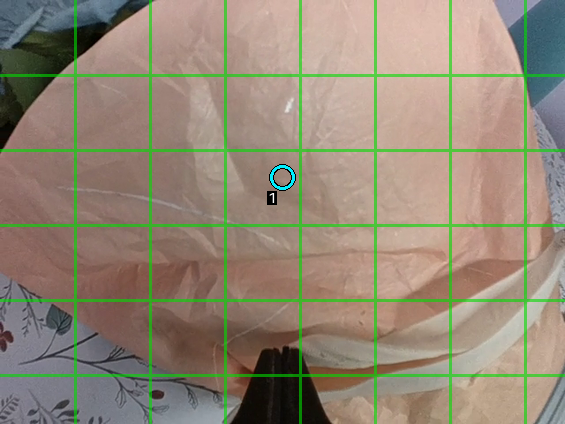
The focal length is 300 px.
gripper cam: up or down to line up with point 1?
Looks like up.
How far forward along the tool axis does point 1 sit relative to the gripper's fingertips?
Around 1.9 centimetres to go.
